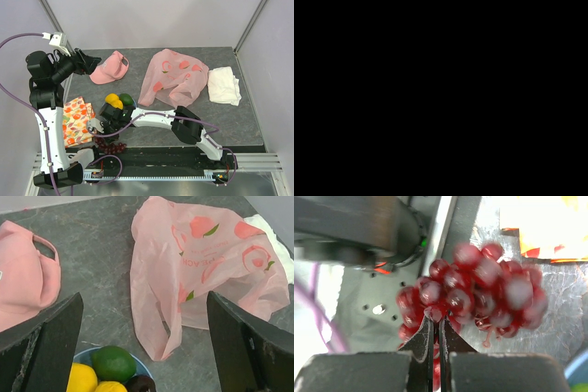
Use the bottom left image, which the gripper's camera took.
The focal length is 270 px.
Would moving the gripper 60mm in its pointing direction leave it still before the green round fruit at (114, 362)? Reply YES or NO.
YES
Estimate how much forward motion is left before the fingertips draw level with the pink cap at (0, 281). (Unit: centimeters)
roughly 19.8cm
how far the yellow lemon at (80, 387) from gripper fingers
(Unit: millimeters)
roughly 342mm
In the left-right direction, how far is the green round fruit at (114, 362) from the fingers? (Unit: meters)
left by 0.056m
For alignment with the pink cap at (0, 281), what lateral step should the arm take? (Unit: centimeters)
left by 25.9cm
